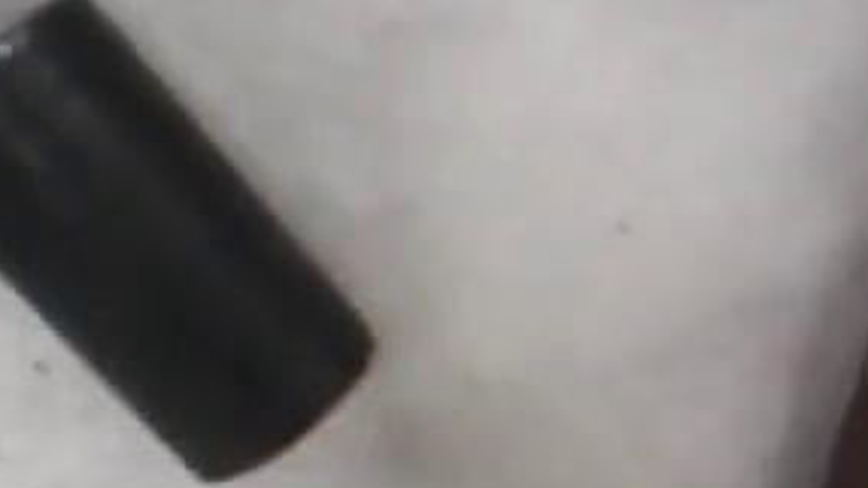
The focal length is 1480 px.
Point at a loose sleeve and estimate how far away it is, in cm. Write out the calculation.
Location: (125, 228)
Endpoints: (49, 326), (229, 164)
Size in the image = sqrt((229 - 49)^2 + (326 - 164)^2) = 242 px
Physical size ≈ 1.8 cm
Depth = focal length * physical size / size in the image = 1480 * 1.8 / 242 = 11.0 cm
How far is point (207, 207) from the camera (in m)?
0.113
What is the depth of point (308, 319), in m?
0.117
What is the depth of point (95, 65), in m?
0.108
